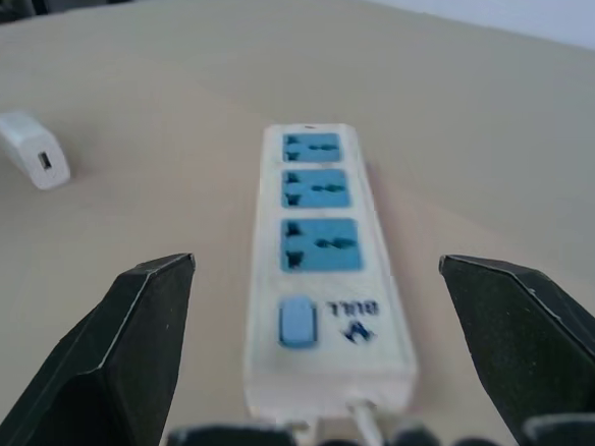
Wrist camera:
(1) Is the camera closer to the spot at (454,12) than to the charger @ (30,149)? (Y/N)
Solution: N
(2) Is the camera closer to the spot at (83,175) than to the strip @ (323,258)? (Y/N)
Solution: N
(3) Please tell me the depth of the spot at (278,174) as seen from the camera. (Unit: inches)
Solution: 8.6 inches
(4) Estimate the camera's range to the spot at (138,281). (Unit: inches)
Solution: 2.9 inches
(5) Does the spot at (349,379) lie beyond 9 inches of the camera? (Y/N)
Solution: N
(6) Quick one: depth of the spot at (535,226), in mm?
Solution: 243 millimetres
